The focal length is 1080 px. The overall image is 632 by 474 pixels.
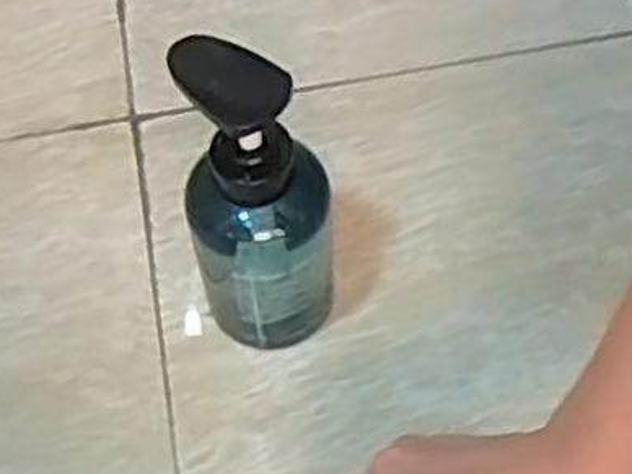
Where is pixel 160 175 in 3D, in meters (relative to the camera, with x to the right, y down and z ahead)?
(-0.085, -0.034, 0.586)

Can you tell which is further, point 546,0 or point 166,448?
point 546,0

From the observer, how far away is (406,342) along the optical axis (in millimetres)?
536

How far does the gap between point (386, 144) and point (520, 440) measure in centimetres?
21.7

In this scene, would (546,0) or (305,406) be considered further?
(546,0)

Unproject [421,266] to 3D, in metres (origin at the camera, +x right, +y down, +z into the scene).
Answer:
(0.054, 0.015, 0.556)

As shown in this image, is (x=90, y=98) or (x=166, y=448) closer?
(x=166, y=448)

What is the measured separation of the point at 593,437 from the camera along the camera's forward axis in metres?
0.398

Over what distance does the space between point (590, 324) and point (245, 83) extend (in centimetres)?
23.1

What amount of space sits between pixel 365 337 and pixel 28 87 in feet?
0.823

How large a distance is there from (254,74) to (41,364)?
0.693 feet

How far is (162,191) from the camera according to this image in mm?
581

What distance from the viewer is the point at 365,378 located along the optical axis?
526mm

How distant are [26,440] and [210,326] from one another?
0.348 feet

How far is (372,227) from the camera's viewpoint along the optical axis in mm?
570

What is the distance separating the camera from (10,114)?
0.611m

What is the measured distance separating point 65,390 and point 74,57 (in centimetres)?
20.9

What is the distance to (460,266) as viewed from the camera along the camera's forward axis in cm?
55.6

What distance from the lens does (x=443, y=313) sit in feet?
1.780

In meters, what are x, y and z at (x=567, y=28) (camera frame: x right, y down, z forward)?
(0.144, -0.119, 0.629)

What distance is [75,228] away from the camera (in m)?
0.572
